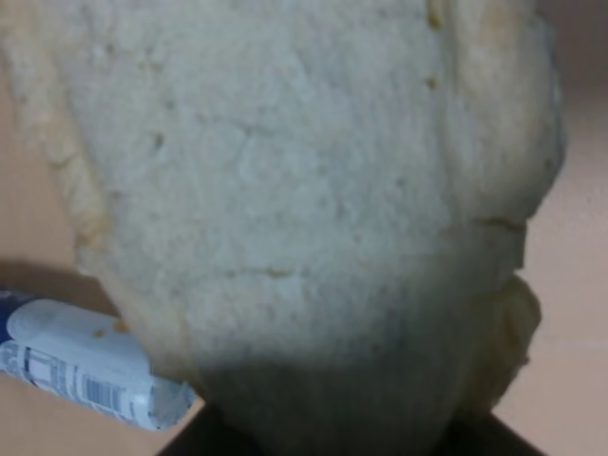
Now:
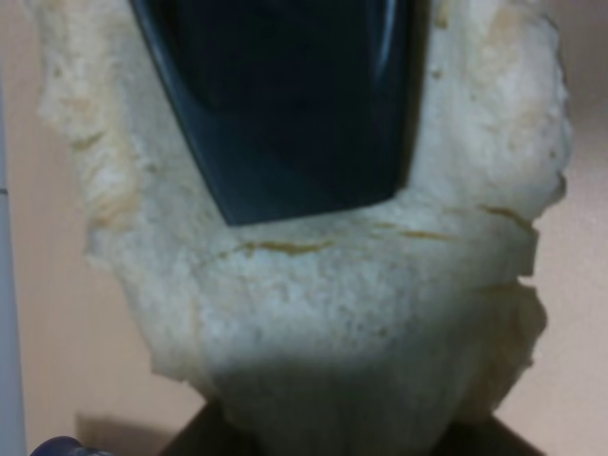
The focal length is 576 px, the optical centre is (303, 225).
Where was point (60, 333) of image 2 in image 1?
out of view
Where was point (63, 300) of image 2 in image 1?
out of view
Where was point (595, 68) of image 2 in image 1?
out of view
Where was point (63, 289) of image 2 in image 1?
out of view
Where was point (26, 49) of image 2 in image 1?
out of view
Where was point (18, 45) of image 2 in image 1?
out of view
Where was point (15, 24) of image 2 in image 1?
out of view
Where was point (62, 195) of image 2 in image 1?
out of view
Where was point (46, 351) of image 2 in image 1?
out of view
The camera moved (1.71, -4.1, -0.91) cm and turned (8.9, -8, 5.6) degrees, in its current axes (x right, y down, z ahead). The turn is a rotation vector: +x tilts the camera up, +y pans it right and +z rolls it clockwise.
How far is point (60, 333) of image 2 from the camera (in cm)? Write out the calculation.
Match in image 1: out of view, so can't triangulate
Depth by eye ~ 46.4 cm
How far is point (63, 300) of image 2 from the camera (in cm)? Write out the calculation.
Match in image 1: out of view, so can't triangulate
Depth by eye ~ 45.8 cm
